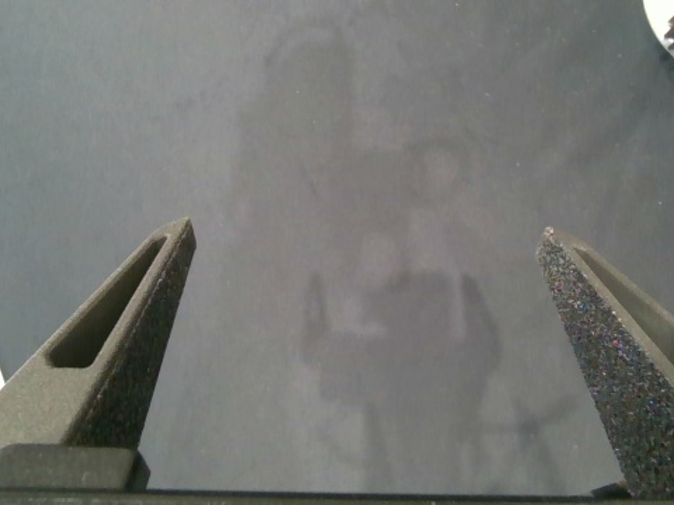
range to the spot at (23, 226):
34.3cm.
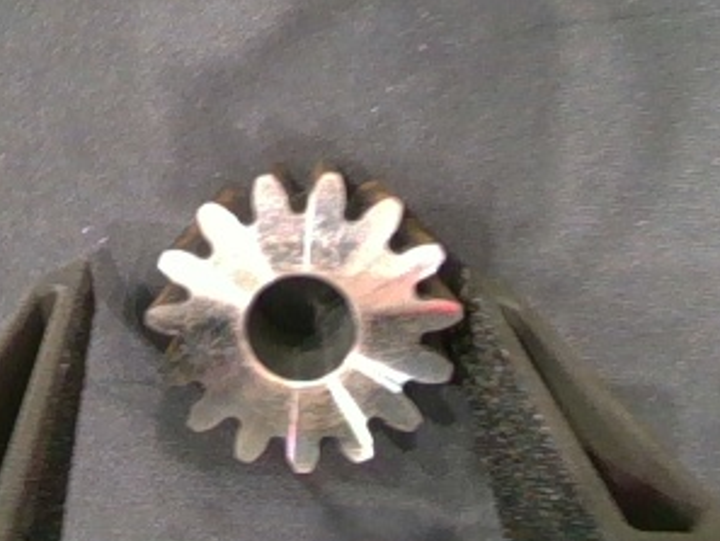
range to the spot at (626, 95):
13.0cm.
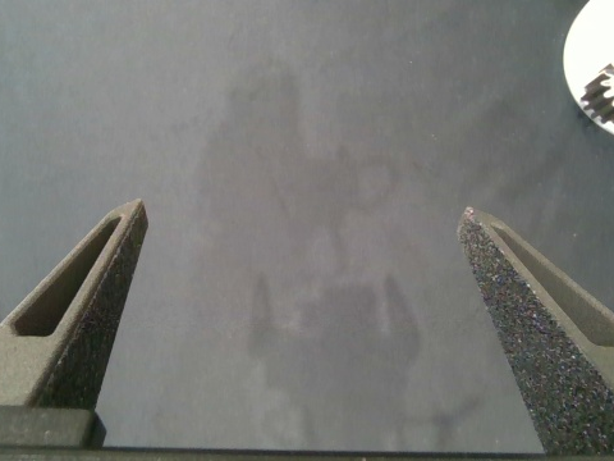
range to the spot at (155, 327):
34.3cm.
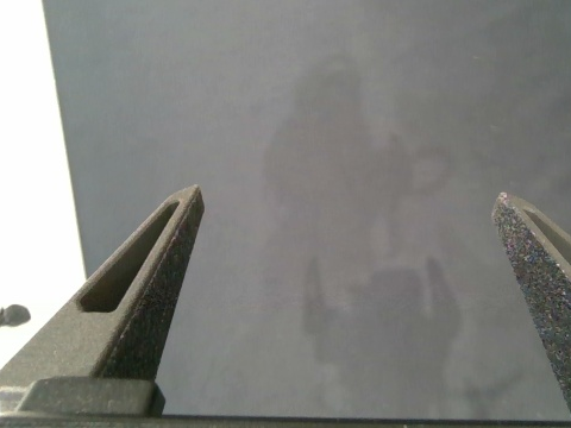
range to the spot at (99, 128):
41.0cm.
